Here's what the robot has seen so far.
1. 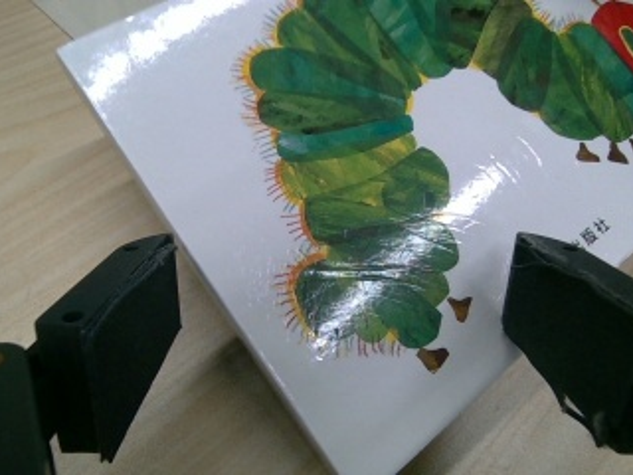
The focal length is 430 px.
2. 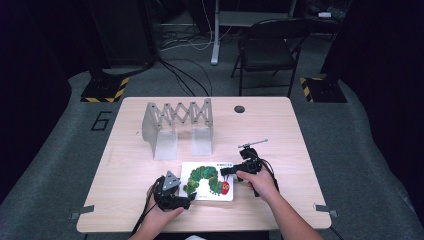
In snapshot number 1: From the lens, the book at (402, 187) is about 9.6cm away.
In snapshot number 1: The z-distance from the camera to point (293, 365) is 7.9cm.
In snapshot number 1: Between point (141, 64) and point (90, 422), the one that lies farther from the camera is point (141, 64).
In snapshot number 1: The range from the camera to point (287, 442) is 9.9cm.
